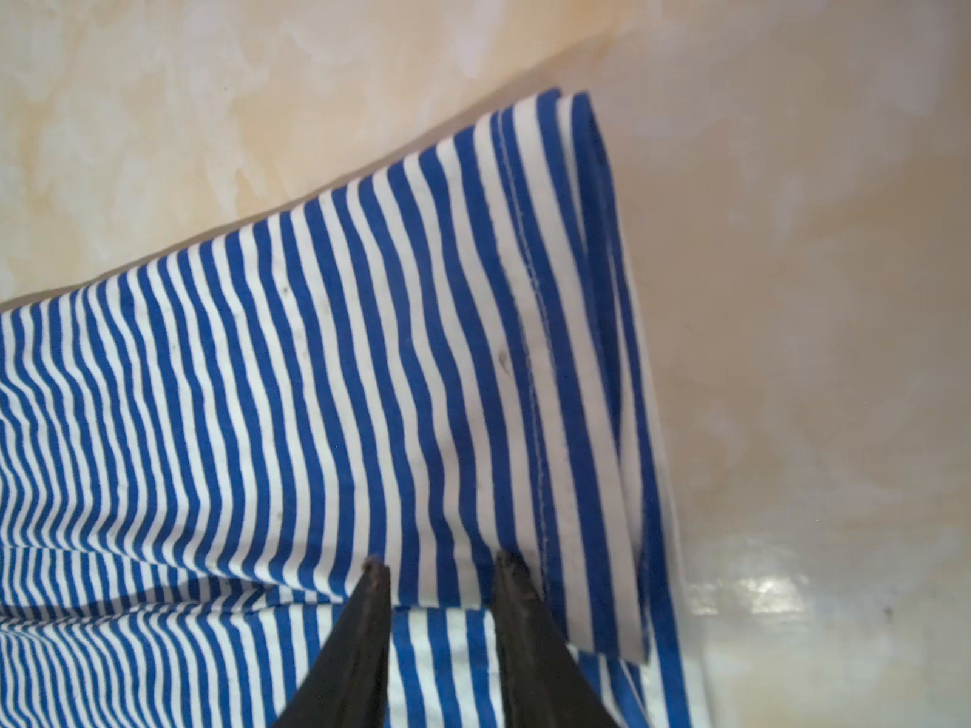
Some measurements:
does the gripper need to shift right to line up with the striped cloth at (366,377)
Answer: nope
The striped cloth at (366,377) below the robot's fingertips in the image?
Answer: nope
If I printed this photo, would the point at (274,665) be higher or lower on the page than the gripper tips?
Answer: lower
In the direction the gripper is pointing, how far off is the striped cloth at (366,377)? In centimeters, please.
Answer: 3 cm
